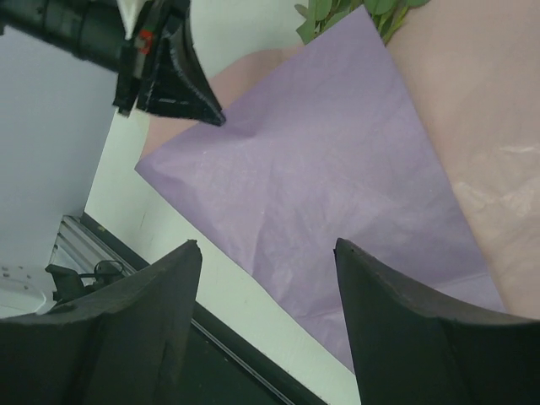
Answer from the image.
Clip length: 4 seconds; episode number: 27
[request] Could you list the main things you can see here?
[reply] Purple sheet, brown paper, green leaves, white table, black robotic parts
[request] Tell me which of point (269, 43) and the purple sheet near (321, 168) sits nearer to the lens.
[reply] the purple sheet near (321, 168)
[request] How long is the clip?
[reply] 4 seconds
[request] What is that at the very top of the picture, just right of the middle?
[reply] Green leaves and stems
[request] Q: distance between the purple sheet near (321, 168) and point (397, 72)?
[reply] roughly 13.1 cm
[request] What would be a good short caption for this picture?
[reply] Gripper over a table with wrapping sheets and greenery
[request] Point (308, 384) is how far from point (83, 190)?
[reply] roughly 67.7 cm
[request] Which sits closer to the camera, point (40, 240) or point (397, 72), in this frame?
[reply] point (397, 72)
